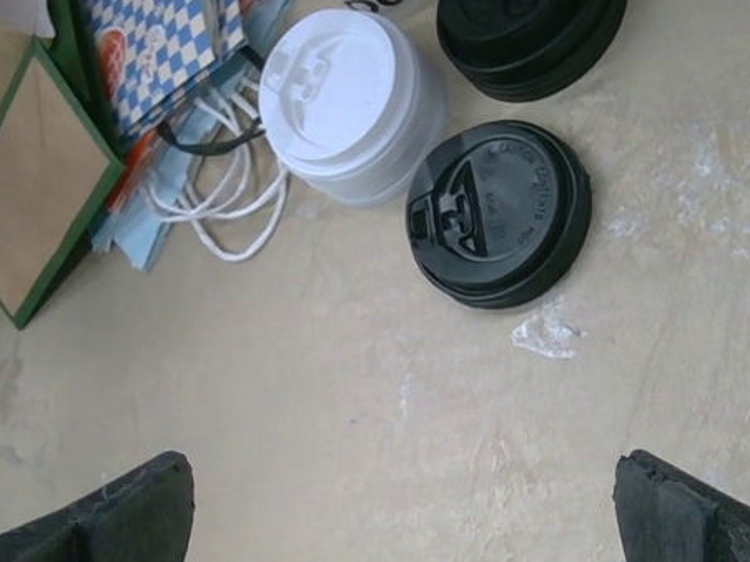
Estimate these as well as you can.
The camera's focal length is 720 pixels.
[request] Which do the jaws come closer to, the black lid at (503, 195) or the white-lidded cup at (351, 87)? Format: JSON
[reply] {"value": "black lid"}
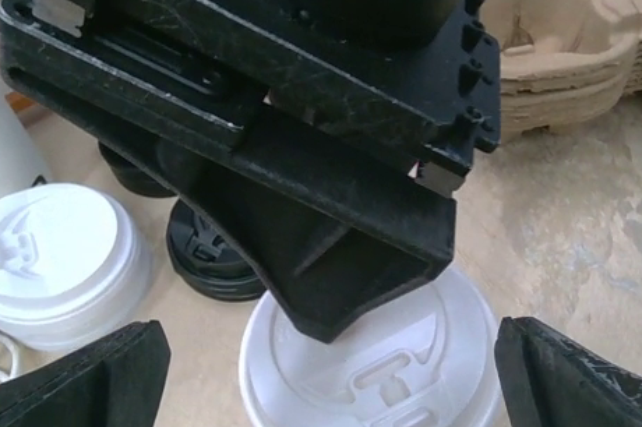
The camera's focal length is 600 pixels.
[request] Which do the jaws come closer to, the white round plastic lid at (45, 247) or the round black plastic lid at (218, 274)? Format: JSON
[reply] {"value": "round black plastic lid"}
